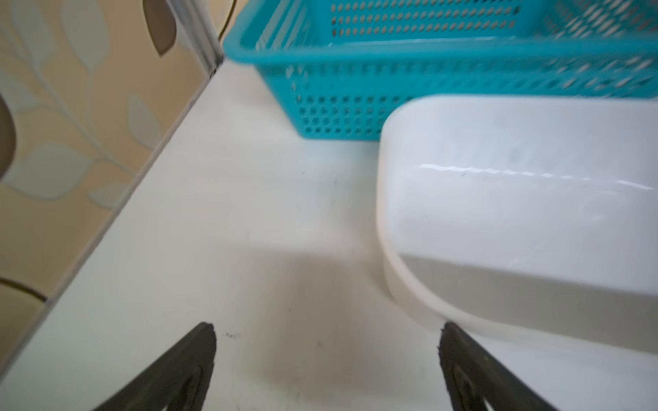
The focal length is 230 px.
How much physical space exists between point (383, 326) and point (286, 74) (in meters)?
0.193

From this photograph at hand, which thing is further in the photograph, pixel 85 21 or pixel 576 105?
pixel 85 21

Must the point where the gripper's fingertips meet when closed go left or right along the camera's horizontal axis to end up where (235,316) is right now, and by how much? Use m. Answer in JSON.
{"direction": "left", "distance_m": 0.070}

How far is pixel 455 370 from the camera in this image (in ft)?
0.273

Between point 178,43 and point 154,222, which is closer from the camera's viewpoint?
point 154,222

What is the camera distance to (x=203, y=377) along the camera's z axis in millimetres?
87

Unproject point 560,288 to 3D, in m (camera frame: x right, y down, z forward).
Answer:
(0.160, 0.054, 0.157)

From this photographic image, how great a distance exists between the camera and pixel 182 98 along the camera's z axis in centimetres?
36.5

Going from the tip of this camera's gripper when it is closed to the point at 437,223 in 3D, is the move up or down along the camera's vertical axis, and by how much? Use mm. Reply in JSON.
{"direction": "up", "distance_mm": 36}

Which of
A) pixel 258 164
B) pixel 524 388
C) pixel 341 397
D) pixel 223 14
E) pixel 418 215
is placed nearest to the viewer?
pixel 524 388

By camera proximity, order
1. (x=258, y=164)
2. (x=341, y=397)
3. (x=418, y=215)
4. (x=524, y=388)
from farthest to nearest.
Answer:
(x=258, y=164)
(x=418, y=215)
(x=341, y=397)
(x=524, y=388)

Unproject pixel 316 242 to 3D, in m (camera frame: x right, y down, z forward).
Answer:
(-0.010, 0.031, 0.198)

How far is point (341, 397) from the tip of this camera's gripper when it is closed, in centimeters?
8.0

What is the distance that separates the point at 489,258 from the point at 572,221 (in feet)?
0.246

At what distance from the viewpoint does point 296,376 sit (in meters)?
0.152

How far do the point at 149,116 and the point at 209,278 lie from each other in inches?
10.20

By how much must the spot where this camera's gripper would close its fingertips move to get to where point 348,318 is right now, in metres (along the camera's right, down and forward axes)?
(0.015, 0.027, 0.071)

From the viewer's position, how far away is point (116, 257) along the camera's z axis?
21.5 centimetres

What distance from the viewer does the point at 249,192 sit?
0.772 feet

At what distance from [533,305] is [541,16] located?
13.56 inches

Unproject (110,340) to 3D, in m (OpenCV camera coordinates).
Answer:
(-0.167, 0.098, 0.176)

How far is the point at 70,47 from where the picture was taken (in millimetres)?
230

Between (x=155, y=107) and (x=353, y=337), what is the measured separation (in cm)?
37.5

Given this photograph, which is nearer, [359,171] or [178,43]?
[359,171]

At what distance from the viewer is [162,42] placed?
322mm

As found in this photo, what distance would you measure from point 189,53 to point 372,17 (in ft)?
0.944

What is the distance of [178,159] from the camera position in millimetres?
278
